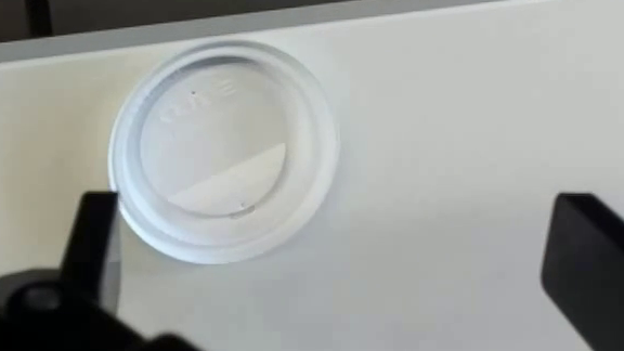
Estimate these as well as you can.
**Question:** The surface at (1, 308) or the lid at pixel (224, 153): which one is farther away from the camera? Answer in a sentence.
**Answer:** Of the pair the surface at (1, 308) and the lid at pixel (224, 153), the one farther out is the lid at pixel (224, 153).

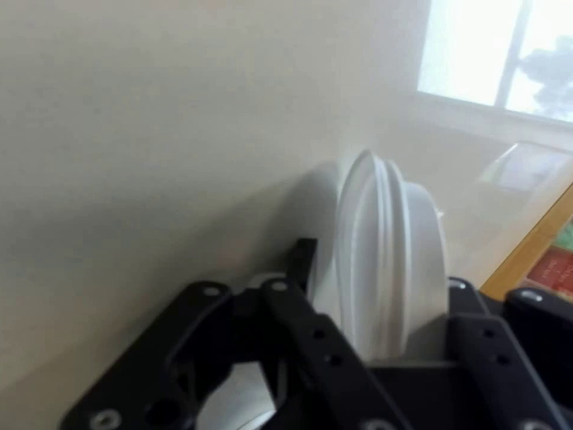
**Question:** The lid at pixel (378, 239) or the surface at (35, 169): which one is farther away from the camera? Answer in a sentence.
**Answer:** Of the pair the lid at pixel (378, 239) and the surface at (35, 169), the one farther out is the lid at pixel (378, 239).

